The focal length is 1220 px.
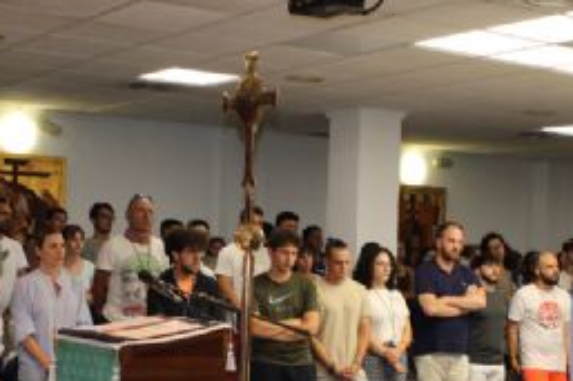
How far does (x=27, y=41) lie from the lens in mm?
8786

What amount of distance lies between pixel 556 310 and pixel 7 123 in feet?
22.0

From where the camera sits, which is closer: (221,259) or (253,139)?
(253,139)

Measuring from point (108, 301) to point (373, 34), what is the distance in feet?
8.00

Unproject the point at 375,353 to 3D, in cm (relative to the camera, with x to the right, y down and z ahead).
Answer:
(56, 101, 754)

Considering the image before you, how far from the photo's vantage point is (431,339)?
7.69 metres

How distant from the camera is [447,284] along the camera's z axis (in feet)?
25.4

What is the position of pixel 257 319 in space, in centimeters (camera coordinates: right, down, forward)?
(-14, 62, 577)

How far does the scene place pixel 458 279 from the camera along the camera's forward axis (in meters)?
7.83

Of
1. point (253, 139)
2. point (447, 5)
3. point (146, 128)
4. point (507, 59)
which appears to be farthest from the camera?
point (146, 128)

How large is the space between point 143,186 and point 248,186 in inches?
381

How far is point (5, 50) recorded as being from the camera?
30.1 ft

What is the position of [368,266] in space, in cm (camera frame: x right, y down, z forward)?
(53, 49, 778)

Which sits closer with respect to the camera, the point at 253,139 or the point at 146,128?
the point at 253,139

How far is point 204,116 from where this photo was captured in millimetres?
13078

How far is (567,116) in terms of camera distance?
39.2 feet

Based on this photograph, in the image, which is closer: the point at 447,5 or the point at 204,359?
the point at 204,359

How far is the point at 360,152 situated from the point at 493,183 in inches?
224

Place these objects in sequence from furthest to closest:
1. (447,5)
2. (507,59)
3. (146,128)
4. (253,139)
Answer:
(146,128) → (507,59) → (447,5) → (253,139)

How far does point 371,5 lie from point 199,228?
5.29 ft

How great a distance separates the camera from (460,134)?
13900 millimetres

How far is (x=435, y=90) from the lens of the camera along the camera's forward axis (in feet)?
34.1

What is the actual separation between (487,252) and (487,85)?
4.66 ft
